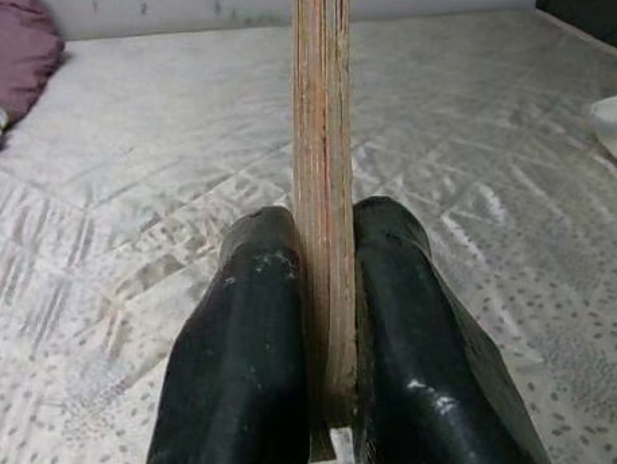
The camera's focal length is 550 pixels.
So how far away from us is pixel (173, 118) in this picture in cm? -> 96.5 centimeters
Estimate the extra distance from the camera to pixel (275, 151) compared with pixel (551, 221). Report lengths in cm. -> 14.6 centimeters
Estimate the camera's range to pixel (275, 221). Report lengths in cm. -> 8.3 centimeters
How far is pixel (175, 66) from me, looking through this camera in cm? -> 117.3 centimeters
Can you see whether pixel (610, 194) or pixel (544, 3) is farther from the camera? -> pixel (544, 3)
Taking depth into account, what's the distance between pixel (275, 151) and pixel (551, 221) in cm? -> 40.3 centimeters
